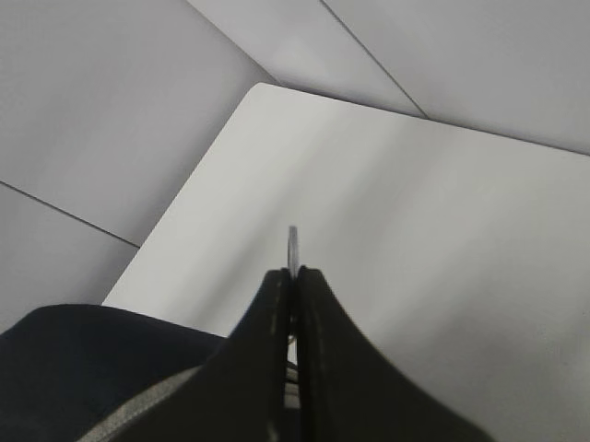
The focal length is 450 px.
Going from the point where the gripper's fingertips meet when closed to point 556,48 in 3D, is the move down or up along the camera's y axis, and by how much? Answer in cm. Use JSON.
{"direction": "up", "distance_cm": 9.4}

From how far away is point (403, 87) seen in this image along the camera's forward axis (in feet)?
1.179

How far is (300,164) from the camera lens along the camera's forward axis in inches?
19.81

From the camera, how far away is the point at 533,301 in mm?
250

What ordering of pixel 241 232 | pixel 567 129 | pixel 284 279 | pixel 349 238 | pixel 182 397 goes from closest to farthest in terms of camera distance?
pixel 182 397, pixel 284 279, pixel 567 129, pixel 349 238, pixel 241 232

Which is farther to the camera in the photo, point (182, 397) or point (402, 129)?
point (402, 129)

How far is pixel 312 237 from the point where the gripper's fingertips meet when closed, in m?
0.300

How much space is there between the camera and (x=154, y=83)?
0.684m

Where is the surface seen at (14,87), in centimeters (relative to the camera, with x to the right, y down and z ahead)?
(-38.1, -15.8, 61.5)

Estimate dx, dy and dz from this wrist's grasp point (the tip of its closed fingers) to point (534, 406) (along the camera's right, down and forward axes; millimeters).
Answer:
(118, 75, 104)

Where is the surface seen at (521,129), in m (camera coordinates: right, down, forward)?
(0.145, -0.048, 0.295)

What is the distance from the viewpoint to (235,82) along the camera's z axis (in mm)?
733

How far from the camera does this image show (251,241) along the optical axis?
49.9 centimetres

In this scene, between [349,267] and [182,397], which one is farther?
[349,267]

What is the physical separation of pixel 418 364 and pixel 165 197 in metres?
0.580

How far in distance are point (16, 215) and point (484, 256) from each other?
0.671 m

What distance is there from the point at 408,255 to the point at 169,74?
0.509 m

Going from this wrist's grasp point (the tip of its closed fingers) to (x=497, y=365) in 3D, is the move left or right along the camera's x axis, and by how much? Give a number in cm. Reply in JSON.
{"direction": "right", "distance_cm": 10.9}

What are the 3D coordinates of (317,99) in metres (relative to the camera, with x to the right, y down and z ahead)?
(0.025, -0.126, 0.546)

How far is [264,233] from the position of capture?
488 mm

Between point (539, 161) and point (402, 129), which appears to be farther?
point (402, 129)

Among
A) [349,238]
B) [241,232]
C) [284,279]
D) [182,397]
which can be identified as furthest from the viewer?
[241,232]

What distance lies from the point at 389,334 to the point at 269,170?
0.963 ft

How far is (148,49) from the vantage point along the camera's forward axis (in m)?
0.662

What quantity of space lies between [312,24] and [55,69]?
43.1 centimetres

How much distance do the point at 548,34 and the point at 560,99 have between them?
5.2 cm

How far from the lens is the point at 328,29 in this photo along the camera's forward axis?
0.355m
